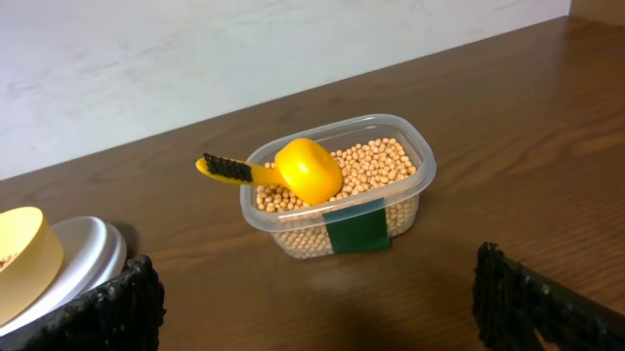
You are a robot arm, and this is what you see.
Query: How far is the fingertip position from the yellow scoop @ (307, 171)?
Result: ~17.0 centimetres
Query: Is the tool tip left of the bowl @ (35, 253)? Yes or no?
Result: no
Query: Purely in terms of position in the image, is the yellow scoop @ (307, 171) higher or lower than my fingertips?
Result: higher
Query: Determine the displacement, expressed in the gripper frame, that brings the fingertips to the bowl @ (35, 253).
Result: left by 23.0 centimetres, down by 9.9 centimetres, forward by 13.8 centimetres
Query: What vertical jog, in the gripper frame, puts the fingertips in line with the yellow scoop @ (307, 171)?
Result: down by 3.5 centimetres
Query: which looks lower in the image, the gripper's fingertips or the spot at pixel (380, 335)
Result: the spot at pixel (380, 335)
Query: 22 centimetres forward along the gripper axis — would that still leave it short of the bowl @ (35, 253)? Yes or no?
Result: no
